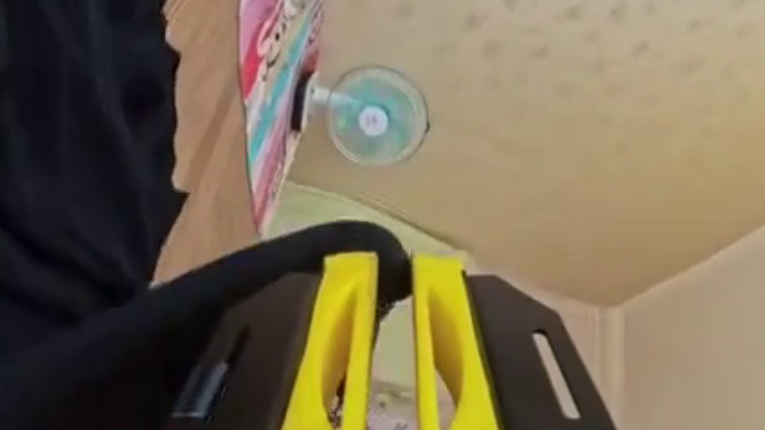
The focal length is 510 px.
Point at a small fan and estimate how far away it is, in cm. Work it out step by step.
Pixel: (373, 116)
Edges: (367, 69), (367, 164)
Size in pixels = 164 - 69 = 95 px
Actual size ≈ 33.8 cm
Distance from the camera = focal length × actual size / size in pixels = 510 × 33.8 / 95 = 181.5 cm
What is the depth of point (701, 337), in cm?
256.6
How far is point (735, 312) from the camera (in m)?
2.357
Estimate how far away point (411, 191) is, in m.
2.595
